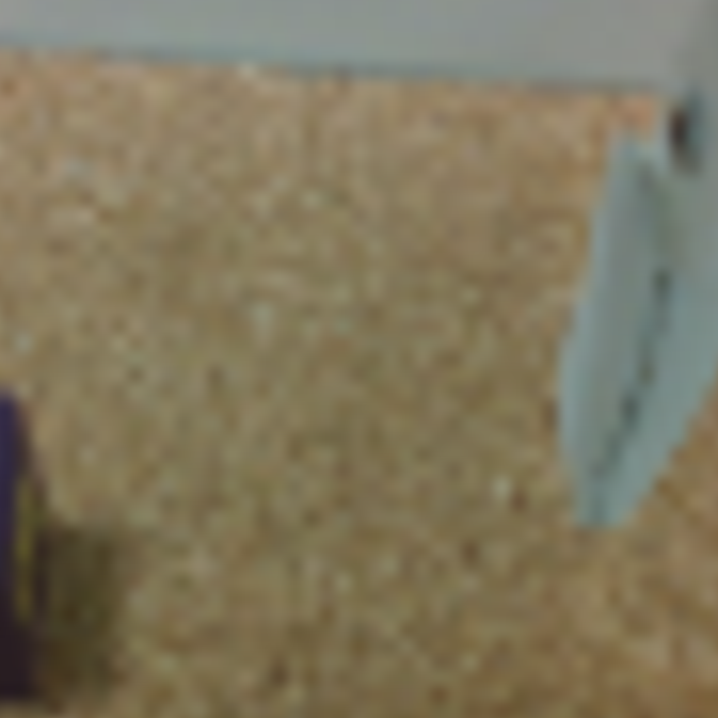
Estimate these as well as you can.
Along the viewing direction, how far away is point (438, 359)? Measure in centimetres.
30.2
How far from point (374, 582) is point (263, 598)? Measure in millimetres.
18
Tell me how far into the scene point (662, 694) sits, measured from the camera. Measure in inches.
10.0
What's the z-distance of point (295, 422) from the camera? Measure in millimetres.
293
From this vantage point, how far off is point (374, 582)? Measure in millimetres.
270
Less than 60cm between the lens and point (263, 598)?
yes
